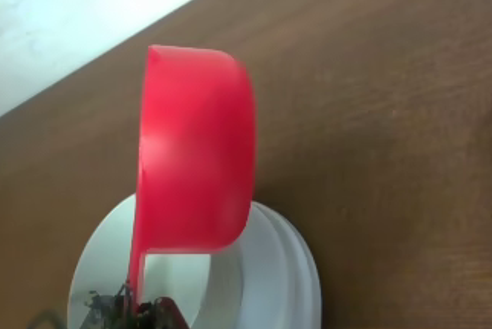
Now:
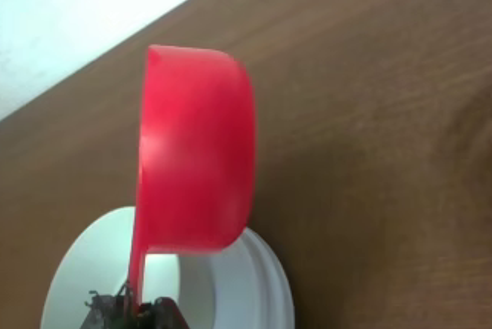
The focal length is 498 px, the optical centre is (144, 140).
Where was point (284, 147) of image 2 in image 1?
[315, 133]
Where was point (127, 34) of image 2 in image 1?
[155, 17]
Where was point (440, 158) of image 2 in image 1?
[477, 148]
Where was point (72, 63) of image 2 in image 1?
[98, 46]
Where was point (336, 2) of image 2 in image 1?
out of view
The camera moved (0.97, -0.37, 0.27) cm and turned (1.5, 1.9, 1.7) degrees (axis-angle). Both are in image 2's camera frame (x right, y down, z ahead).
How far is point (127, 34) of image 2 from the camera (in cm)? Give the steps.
Same point in image 1: (155, 17)
Lens distortion: small
Corrected for the turn = (155, 17) rotated by (-1.5, -1.9, -1.7) degrees = (135, 31)
Disparity in x = 135 - 127 = 8 px, too small to triangulate
Depth by eye ≈ 63.5 cm
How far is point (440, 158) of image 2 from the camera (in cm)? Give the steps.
Same point in image 1: (477, 148)
Lens distortion: small
Corrected for the turn = (477, 148) rotated by (-1.5, -1.9, -1.7) degrees = (454, 151)
Disparity in x = 454 - 440 = 14 px
Pixels from centre = 454 - 144 = 310 px
Depth = (focal length * move right - pixels from centre * move ahead) / disparity = (498 * 0.97 - 310 * 0.27) / 14 = (483.06 - 83.7) / 14 = 399.36 / 14 = 28.5 cm
